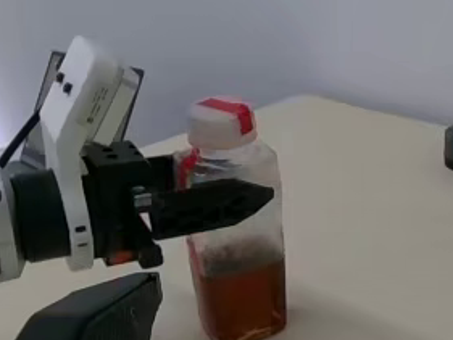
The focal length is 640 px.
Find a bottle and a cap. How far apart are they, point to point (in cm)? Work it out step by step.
Bottle: at (234, 260), depth ≈ 37.0 cm
Cap: at (220, 120), depth ≈ 33.7 cm
Difference across the image ≈ 7.6 cm
Depth difference = 37.0 - 33.7 = 3.3 cm
Total distance = √(difference across the image² + depth difference²) = √(7.6² + 3.3²) = 8.3 cm
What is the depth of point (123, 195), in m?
0.332
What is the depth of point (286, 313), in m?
0.438
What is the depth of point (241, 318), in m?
0.393
